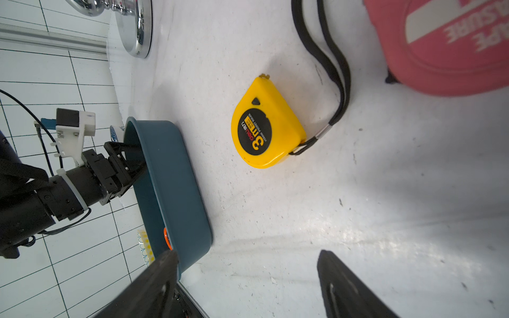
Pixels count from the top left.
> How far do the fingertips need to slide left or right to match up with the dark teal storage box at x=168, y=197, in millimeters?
left by 113 mm
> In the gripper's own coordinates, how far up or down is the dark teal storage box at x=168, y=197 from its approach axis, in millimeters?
down by 68 mm
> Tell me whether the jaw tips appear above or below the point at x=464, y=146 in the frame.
below
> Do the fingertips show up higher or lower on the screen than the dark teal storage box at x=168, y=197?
lower
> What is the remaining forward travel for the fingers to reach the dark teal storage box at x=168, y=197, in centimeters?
13.9 cm
